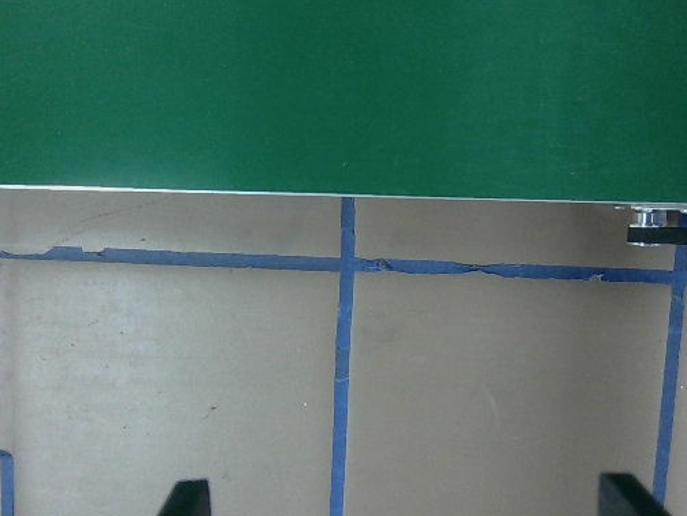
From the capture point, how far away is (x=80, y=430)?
0.474 metres

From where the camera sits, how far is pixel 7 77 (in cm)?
37.7

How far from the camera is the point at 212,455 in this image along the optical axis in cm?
47.4

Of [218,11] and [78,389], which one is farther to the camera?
[78,389]

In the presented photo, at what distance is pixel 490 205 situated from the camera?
0.448 metres

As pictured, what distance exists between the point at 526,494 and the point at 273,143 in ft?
1.039

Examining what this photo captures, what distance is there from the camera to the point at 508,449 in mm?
467

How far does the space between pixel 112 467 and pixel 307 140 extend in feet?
0.953

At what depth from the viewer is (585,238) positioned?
0.449 meters

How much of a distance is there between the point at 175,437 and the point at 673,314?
14.74 inches

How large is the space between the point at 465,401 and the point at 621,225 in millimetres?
168

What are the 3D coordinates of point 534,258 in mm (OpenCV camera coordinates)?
(136, 0, 451)

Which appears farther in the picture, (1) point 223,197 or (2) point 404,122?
(1) point 223,197

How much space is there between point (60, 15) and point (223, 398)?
274 mm

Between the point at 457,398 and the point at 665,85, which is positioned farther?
the point at 457,398

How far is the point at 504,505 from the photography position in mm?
472

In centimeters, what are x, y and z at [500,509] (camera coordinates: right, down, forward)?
(11.7, 18.9, 47.2)

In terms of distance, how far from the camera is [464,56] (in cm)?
36.9

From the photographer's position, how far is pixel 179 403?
47.0 cm

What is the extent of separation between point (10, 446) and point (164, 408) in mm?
121

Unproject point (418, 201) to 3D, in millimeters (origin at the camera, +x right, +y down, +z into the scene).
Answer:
(53, -40, 449)
